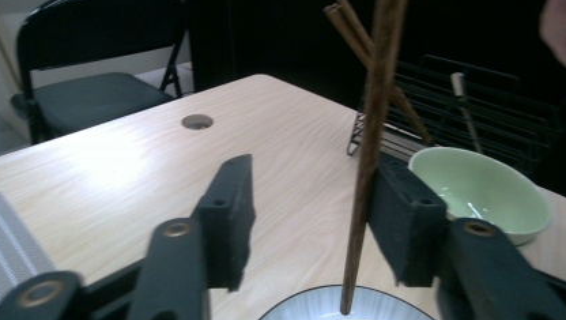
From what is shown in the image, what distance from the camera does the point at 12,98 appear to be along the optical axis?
0.893 m

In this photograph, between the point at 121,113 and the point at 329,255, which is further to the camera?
the point at 121,113

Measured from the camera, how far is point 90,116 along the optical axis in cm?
85.1

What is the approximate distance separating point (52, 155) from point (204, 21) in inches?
46.94

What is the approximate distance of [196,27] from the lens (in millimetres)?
1371

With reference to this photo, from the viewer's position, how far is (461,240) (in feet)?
0.204

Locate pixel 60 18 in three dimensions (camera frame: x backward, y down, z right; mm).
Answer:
(-611, -297, -466)

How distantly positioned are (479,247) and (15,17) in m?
1.553

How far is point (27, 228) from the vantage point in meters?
0.279

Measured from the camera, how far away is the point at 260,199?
0.347 metres

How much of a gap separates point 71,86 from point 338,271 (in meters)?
1.095

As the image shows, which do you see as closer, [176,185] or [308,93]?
[176,185]

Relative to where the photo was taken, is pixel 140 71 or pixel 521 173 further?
pixel 140 71

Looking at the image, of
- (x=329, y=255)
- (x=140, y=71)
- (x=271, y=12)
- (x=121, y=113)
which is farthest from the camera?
(x=140, y=71)

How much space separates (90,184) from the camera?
13.18 inches

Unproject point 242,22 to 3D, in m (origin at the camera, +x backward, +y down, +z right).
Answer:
(-1.422, -0.667, -0.194)

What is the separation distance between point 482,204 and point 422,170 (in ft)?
0.238

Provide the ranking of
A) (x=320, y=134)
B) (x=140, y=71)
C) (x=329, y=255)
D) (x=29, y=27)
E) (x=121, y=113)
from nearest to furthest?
(x=329, y=255)
(x=320, y=134)
(x=29, y=27)
(x=121, y=113)
(x=140, y=71)

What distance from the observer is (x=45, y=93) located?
92.6 cm

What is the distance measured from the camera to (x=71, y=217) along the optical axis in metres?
0.296

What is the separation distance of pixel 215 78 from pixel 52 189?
1340 millimetres

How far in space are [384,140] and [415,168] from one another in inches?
6.78

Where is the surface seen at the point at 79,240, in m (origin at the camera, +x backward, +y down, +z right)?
(-0.275, 0.076, -0.192)
